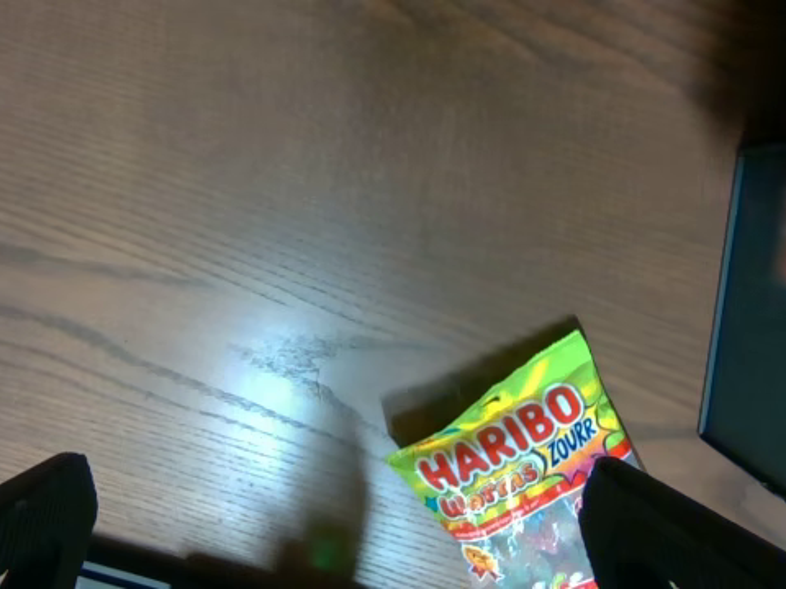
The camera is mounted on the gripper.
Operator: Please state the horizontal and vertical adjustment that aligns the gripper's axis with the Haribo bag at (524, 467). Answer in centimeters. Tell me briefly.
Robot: Move 11.8 centimeters right and 16.5 centimeters down.
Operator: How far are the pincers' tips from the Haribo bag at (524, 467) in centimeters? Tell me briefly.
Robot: That's about 26.7 centimeters.
